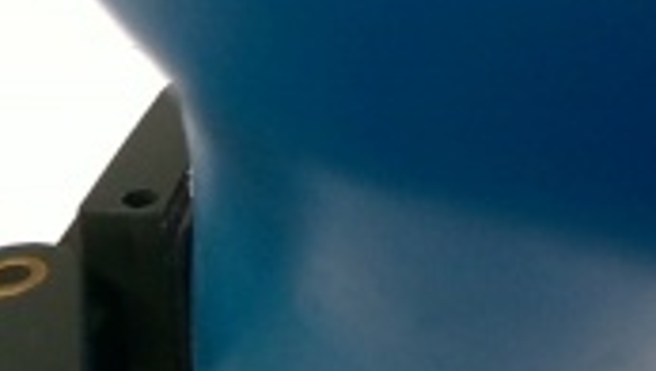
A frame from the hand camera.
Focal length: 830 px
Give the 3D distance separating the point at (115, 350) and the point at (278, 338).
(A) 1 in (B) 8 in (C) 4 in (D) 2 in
A
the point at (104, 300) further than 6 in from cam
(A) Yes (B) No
B
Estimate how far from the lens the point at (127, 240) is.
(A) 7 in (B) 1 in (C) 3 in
C
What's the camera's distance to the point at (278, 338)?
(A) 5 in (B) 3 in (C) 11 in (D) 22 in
B
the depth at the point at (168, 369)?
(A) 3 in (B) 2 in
A
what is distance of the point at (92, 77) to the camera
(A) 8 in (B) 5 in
A
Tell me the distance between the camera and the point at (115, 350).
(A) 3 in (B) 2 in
A
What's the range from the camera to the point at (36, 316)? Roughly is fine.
3 in.
